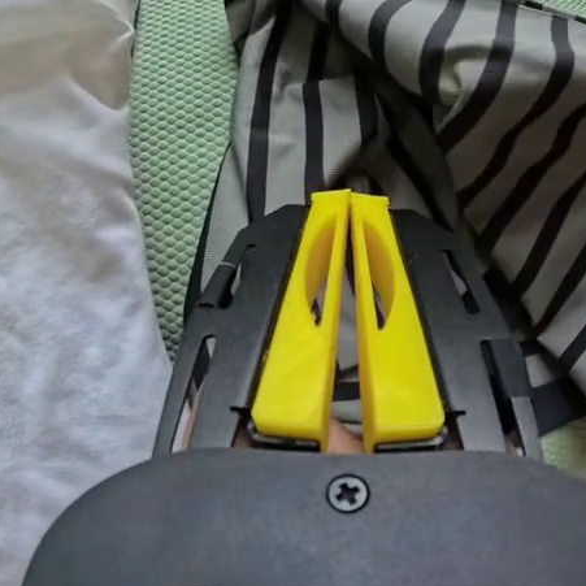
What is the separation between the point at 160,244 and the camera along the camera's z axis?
260 mm

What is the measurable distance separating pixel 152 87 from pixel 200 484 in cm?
29.8

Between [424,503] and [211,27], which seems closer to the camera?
[424,503]

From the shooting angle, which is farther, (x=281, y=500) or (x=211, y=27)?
(x=211, y=27)

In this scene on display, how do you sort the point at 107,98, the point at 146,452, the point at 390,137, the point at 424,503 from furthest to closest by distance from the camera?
the point at 390,137, the point at 146,452, the point at 107,98, the point at 424,503

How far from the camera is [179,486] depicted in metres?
0.057

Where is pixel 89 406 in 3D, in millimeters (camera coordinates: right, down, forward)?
(-105, 61, 172)

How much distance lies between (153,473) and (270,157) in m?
0.221

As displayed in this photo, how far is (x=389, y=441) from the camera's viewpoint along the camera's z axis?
6.8cm

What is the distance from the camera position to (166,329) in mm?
263

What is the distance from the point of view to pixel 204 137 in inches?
10.31

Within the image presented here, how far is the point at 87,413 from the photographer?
172mm

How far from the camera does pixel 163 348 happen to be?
191 millimetres

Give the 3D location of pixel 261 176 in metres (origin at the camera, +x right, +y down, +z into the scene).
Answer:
(-0.023, -0.078, 0.239)

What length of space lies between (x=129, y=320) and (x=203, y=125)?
0.547 ft

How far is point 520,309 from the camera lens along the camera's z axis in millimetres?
244

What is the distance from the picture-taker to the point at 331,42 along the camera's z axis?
246mm

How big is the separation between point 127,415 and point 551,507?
18.6 centimetres

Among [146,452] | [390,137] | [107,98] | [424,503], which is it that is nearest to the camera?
[424,503]

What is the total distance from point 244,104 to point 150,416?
0.697 feet

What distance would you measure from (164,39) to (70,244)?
0.721 feet

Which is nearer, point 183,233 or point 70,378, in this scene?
point 70,378

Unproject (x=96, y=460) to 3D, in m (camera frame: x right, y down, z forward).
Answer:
(-0.107, 0.094, 0.177)
